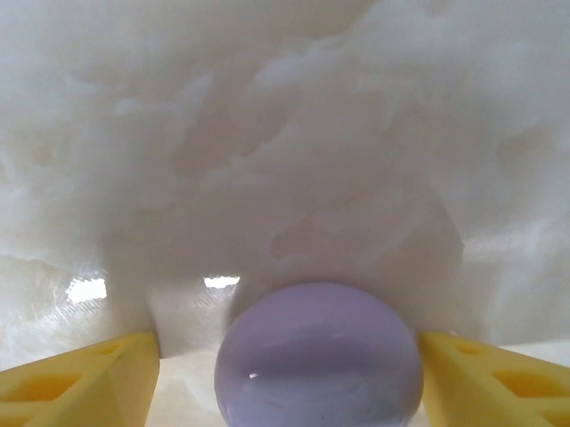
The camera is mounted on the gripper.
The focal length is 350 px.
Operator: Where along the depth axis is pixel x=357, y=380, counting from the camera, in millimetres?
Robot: 74 mm
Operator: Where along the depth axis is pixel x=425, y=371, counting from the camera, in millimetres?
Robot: 88 mm
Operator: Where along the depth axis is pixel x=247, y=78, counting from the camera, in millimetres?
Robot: 69 mm
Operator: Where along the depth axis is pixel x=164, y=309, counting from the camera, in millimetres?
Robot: 89 mm
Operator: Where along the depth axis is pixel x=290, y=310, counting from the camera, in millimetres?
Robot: 76 mm
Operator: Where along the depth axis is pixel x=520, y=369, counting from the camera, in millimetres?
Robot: 70 mm
